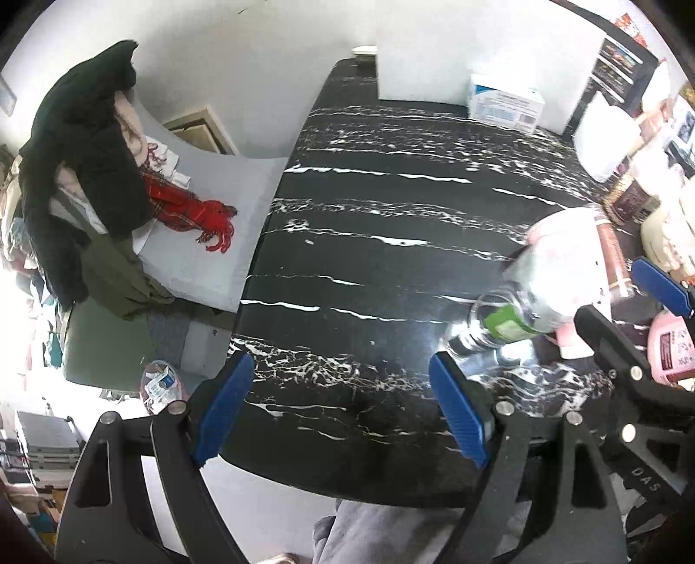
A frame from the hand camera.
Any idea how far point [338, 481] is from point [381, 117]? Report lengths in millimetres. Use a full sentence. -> The segment joining point [338, 481] and point [381, 117] has a length of 486 millimetres.
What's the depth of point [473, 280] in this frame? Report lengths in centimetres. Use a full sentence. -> Relative to the camera, point [473, 280] sits at a depth of 25.7 centimetres.
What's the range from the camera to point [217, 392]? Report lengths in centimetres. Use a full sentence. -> The z-distance from the camera to point [217, 392] is 8.1 centimetres.
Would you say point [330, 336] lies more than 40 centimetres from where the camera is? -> no
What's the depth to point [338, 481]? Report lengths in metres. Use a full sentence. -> From where the picture was taken, point [338, 481] is about 0.205 metres away.
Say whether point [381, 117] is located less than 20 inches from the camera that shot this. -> yes
